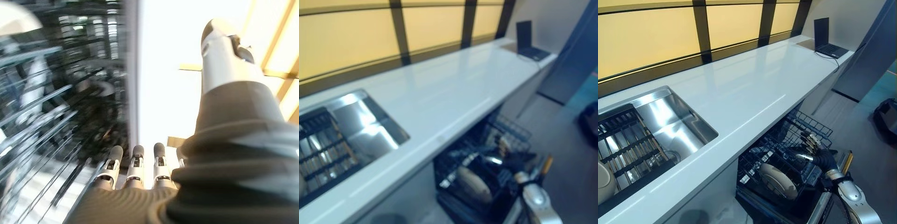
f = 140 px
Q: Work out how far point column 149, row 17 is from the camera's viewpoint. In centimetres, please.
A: Somewhere near 19.2 centimeters.
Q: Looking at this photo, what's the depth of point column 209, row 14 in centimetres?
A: It's 62.3 centimeters away.
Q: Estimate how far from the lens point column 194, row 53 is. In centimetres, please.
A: Somewhere near 71.6 centimeters.
